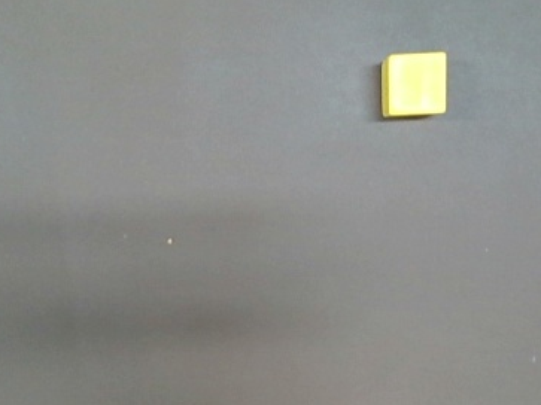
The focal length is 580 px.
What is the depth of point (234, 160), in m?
0.55
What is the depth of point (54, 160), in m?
0.56
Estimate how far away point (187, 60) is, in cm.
52.7
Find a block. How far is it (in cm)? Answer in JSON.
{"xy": [415, 84], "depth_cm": 48.9}
